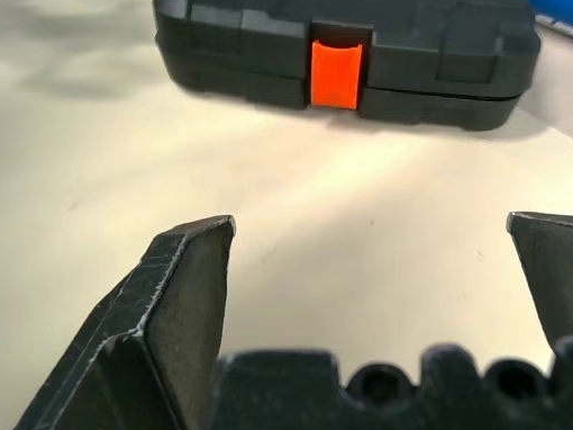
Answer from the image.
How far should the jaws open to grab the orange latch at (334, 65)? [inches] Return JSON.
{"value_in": 1.0}
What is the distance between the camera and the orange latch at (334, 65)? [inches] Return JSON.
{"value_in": 8.9}
